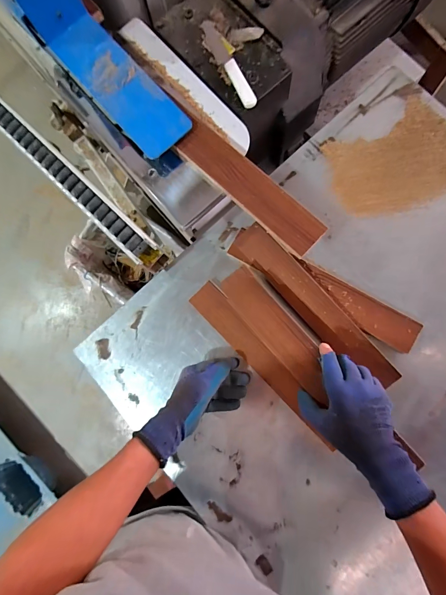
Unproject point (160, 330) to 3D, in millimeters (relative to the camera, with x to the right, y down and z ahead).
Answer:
(-115, 60, 570)

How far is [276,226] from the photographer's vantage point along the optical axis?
43.8cm

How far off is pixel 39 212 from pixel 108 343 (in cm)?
121.8

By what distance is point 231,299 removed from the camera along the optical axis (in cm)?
50.3

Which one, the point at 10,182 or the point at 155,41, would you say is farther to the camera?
the point at 10,182

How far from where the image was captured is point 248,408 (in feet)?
1.76

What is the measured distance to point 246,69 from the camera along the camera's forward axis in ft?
1.69

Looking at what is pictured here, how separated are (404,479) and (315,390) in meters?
0.14

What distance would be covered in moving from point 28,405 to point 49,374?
17.4 cm

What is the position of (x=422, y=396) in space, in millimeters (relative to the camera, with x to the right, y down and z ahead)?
(336, 166, 526)

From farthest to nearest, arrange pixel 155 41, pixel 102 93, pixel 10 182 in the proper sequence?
1. pixel 10 182
2. pixel 155 41
3. pixel 102 93

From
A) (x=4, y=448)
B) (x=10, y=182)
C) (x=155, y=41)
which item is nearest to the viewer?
(x=155, y=41)

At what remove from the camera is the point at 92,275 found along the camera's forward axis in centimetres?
116.9

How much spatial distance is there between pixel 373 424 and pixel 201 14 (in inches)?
27.21

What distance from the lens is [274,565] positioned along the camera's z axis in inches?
19.81

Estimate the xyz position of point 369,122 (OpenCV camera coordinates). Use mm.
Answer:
(272, -324, 580)

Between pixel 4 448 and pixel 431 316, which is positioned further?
pixel 4 448

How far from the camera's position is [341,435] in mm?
389

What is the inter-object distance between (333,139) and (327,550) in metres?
0.71

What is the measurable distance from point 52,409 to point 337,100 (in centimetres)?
154.5

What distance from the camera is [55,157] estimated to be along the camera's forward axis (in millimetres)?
496

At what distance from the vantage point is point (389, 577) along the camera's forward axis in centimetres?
48.7
